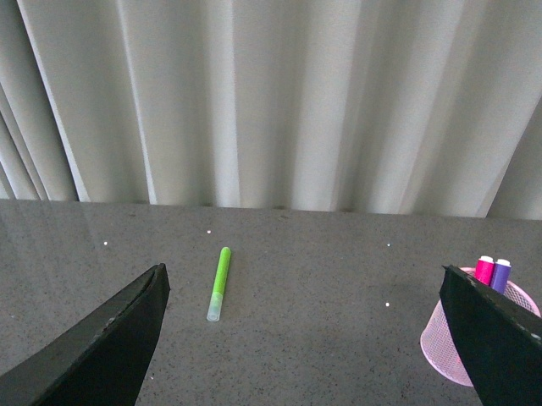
Point <479, 200> lies at roughly 653 mm from the camera.
Ranking point <267, 279> and point <412, 157> by depth, the farther comes out as point <412, 157>.
From where the picture was taken, point <154, 74> is about 525 mm away.
